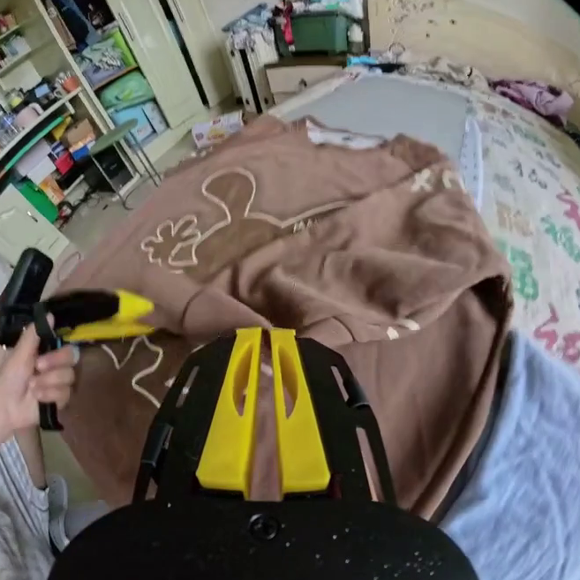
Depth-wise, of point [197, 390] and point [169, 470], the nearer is point [169, 470].
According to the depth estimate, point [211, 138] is one hundred fifty-five centimetres from the camera.
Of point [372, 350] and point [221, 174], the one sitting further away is point [221, 174].
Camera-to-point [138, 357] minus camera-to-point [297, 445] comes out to seventeen centimetres.
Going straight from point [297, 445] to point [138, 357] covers twenty-three centimetres.
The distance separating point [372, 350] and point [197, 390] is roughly seventeen centimetres.
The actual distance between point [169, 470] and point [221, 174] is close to forty-six centimetres.
